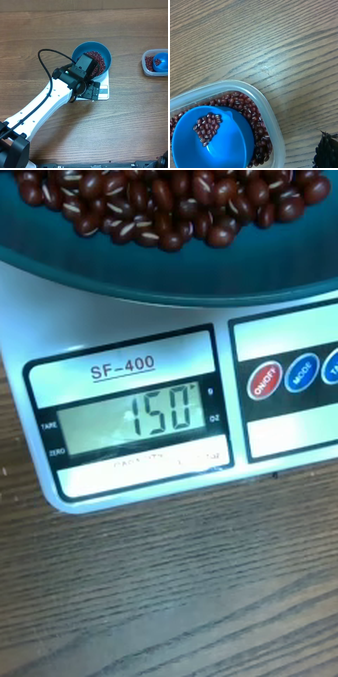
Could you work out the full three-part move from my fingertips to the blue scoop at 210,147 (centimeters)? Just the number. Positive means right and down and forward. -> (-4.2, 8.5, 7.9)
